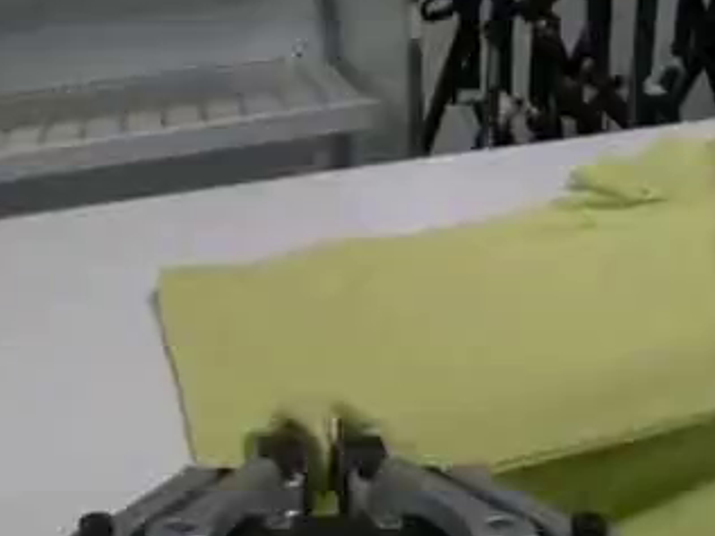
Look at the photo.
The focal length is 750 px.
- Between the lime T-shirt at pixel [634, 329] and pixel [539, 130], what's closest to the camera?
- The lime T-shirt at pixel [634, 329] is nearer.
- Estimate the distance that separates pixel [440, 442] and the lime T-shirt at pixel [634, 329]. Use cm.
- It comes to 12.1 centimeters.
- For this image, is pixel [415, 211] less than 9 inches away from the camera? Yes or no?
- No
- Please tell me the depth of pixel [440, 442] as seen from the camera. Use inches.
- Somewhere near 11.3 inches.
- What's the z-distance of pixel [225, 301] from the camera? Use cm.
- Approximately 39.8 centimeters.
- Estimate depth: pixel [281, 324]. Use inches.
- Depth: 14.7 inches.
